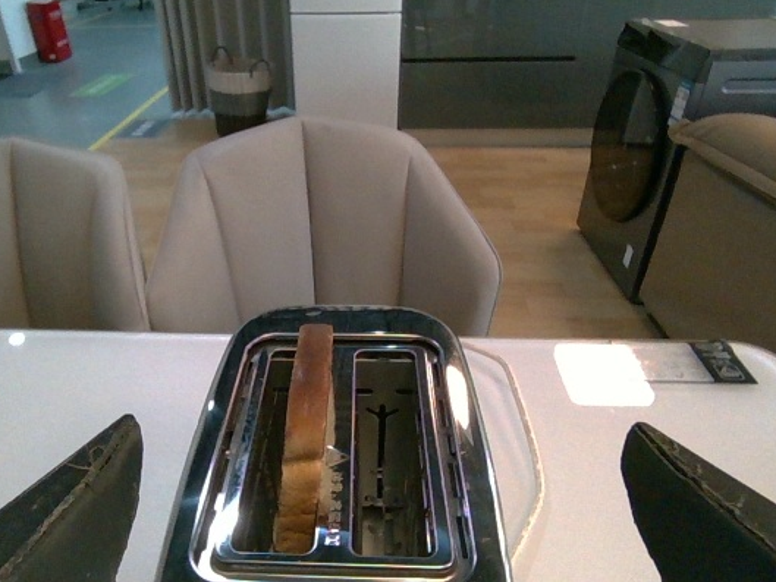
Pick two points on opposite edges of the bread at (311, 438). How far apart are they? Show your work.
Real size ≈ 2.0 cm
Edges: (285, 436), (326, 440)
Size in the image = √((326 - 285)² + (440 - 436)²) = 41 px
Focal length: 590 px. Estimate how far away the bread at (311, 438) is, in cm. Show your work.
Depth = focal length · real size / size in the image = 590 · 2.0 / 41 = 28.8 cm
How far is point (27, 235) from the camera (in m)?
0.856
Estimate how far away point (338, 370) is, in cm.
36.3
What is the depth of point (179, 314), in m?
0.794
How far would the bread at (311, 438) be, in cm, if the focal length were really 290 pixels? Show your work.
Depth = focal length · real size / size in the image = 290 · 2.0 / 41 = 14.1 cm
